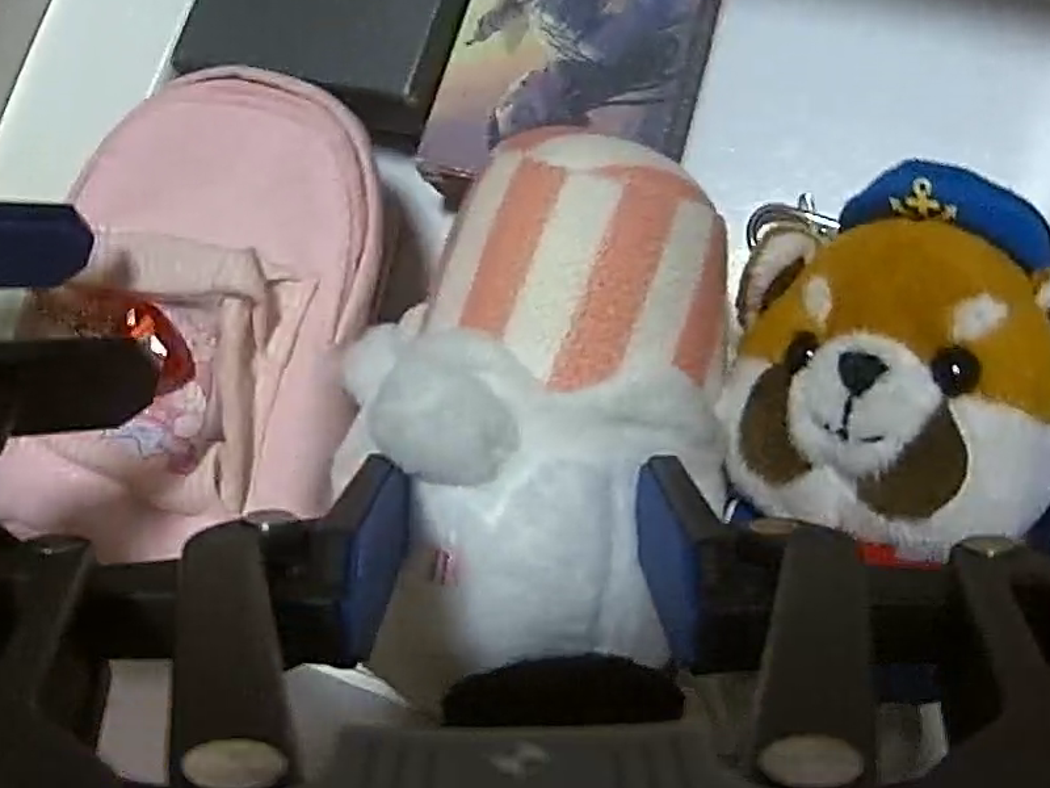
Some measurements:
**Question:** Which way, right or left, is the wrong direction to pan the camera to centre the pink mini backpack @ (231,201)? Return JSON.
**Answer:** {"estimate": "right"}

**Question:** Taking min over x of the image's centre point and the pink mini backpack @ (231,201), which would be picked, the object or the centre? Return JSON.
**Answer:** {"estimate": "the object"}

